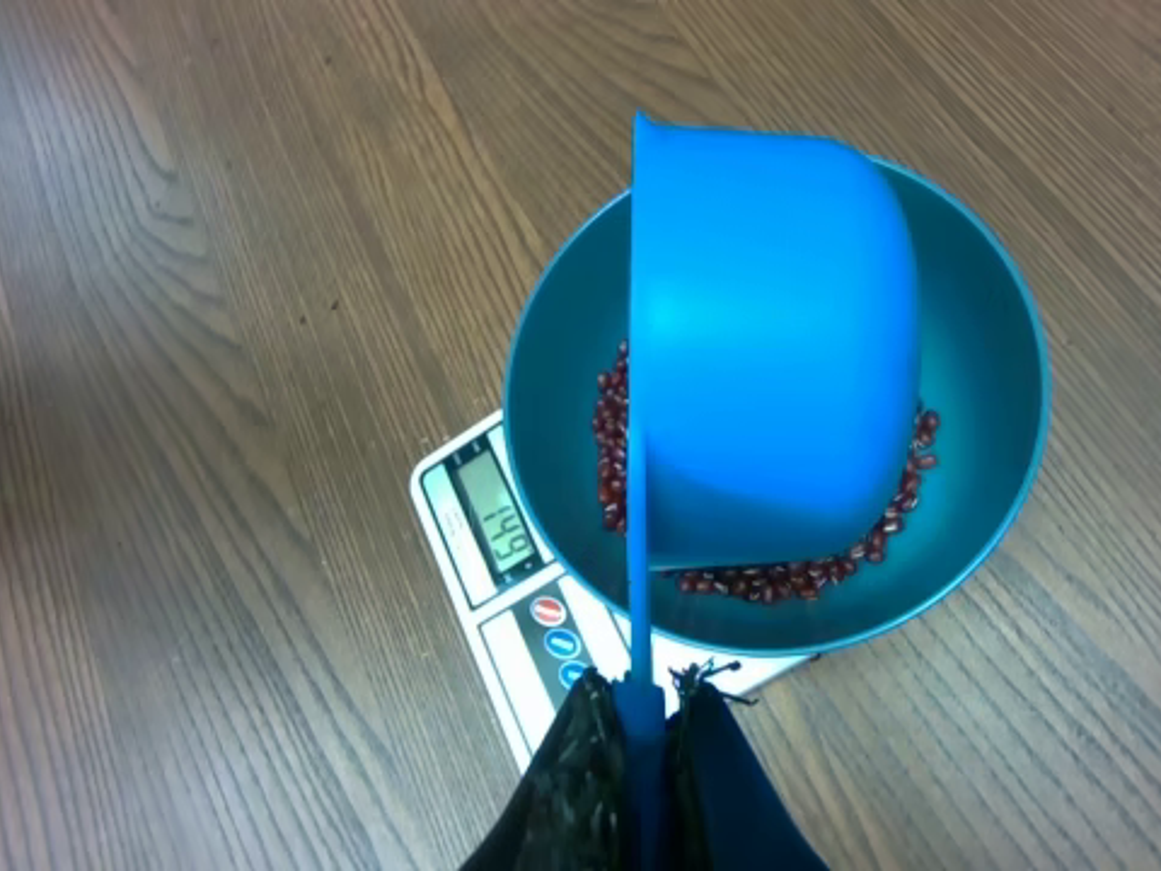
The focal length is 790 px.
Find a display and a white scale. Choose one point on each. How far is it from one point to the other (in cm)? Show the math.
Display: pixel (489, 497), depth ≈ 34.2 cm
White scale: pixel (543, 630), depth ≈ 31.9 cm
Gap in the image plane ≈ 5.9 cm
Depth gap = 34.2 − 31.9 = 2.3 cm
Total distance = √(gap in the image plane² + depth gap²) = √(5.9² + 2.3²) = 6.3 cm
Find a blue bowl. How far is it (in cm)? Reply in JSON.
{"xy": [983, 383], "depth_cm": 26.2}
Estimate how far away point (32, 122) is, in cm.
49.7
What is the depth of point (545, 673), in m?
0.314
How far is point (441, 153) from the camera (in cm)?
42.5
